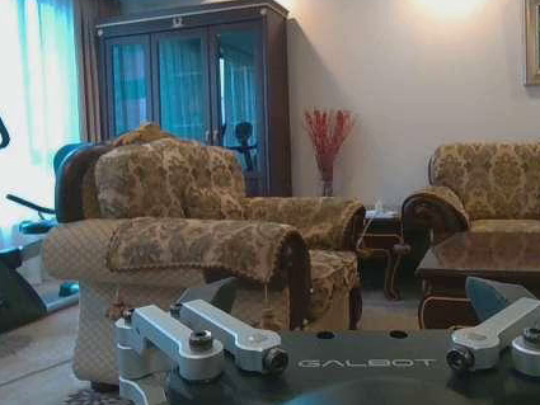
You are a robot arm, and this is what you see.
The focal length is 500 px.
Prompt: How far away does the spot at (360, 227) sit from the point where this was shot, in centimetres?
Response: Its depth is about 254.2 cm.

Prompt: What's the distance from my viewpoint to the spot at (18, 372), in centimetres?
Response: The camera is 229.3 cm from the spot at (18, 372).

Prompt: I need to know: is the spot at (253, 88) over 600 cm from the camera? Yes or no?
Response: no

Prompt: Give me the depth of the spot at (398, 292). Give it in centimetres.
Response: The depth is 308.6 cm.

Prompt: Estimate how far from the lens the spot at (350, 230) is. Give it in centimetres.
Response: Around 238.3 cm.

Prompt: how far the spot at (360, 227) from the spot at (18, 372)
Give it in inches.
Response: Roughly 65.0 in in a straight line.

